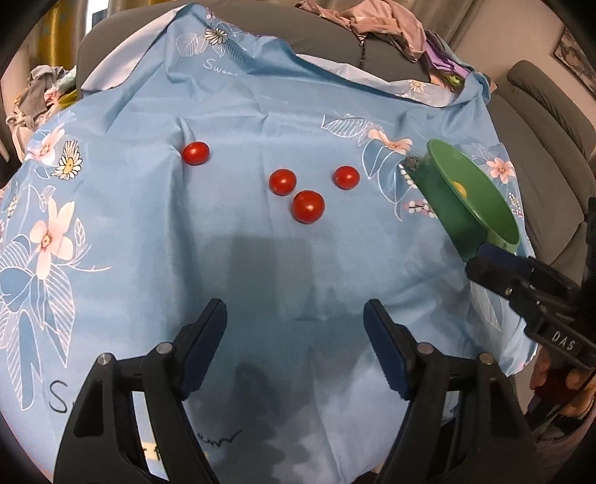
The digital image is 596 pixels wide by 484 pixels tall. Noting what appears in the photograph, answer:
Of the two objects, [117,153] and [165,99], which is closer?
[117,153]

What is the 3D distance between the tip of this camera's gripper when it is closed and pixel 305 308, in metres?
0.048

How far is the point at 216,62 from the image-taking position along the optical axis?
36.5 centimetres

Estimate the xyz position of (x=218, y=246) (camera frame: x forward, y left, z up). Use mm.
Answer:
(184, 67, -2)

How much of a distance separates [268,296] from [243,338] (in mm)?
40

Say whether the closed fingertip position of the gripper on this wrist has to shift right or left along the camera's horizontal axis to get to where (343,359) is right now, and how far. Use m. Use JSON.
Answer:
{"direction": "right", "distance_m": 0.030}

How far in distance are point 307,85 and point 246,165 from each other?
34.3cm

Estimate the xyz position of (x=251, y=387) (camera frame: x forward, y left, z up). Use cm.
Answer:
(10.8, 2.7, -8.1)

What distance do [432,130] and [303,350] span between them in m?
0.691

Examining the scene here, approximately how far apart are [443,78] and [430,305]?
812mm

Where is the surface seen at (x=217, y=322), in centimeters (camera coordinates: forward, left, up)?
(9.6, 3.8, -3.7)

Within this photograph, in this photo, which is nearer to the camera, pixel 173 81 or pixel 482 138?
pixel 173 81

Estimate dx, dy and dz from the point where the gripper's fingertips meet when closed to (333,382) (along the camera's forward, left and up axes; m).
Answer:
(0.001, -0.024, -0.058)

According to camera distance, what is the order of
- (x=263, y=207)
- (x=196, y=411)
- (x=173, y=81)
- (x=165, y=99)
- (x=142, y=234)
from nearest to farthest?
1. (x=196, y=411)
2. (x=142, y=234)
3. (x=263, y=207)
4. (x=165, y=99)
5. (x=173, y=81)

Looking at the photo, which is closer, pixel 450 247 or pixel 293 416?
pixel 293 416

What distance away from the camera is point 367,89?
0.508m

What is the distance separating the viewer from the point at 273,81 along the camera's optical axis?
0.404 meters

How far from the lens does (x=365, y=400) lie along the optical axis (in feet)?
0.440

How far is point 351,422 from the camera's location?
0.412 feet

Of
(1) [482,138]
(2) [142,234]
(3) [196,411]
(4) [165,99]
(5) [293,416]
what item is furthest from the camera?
(1) [482,138]

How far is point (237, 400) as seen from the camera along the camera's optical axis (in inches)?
4.02

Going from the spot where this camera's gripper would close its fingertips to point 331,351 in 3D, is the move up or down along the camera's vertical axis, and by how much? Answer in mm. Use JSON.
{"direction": "down", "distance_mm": 36}

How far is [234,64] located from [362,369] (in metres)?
0.584

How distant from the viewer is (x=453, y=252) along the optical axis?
0.711 ft

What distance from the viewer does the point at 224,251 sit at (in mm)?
183

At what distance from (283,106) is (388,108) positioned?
0.332 metres

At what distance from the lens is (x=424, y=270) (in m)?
0.213
